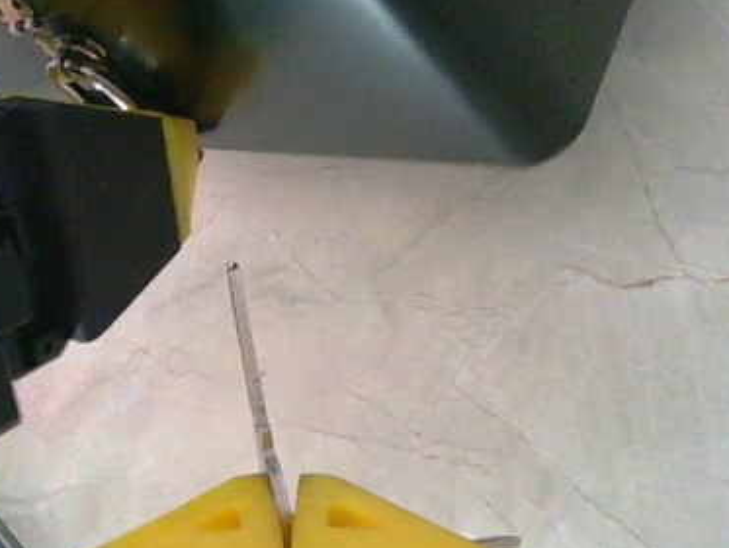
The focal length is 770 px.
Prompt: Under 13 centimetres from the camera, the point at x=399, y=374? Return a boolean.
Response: False

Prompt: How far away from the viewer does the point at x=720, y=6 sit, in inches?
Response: Around 7.9 inches.

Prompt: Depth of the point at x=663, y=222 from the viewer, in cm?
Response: Around 20.8 centimetres.

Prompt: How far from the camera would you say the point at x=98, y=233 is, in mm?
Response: Around 175 millimetres.

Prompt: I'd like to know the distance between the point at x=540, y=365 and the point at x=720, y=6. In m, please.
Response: Around 0.105 metres.

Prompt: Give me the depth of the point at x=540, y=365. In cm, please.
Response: Around 22.9 centimetres.

